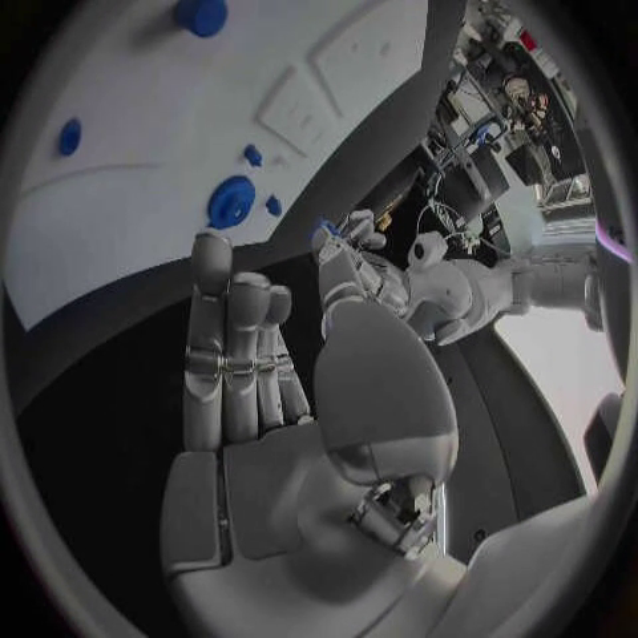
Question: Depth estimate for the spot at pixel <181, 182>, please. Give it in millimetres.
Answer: 116 millimetres.

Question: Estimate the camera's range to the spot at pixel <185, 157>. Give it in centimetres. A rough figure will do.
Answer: 10 centimetres.

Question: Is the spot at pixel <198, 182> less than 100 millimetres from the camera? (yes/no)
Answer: No.

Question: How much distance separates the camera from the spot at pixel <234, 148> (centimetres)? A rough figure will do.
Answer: 13 centimetres.

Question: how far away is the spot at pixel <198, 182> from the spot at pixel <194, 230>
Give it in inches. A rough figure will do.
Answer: 2 inches.

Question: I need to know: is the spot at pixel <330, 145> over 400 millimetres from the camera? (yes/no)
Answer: No.

